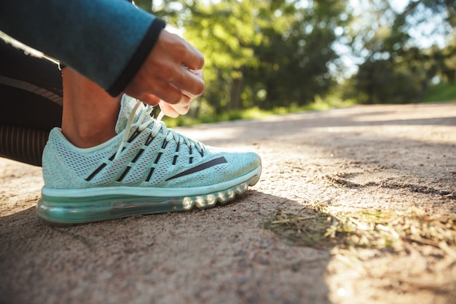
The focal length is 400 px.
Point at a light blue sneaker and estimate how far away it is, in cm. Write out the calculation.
Location: (139, 172)
Opposite edges: (45, 178), (259, 163)
Span in the image = sqrt((259 - 45)^2 + (178 - 163)^2) = 215 px
Actual span: about 26.5 cm
Distance = focal length * actual span / span in the image = 400 * 26.5 / 215 = 49.3 cm
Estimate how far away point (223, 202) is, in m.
0.51
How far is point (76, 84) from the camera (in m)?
0.47
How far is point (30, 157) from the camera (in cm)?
60.5
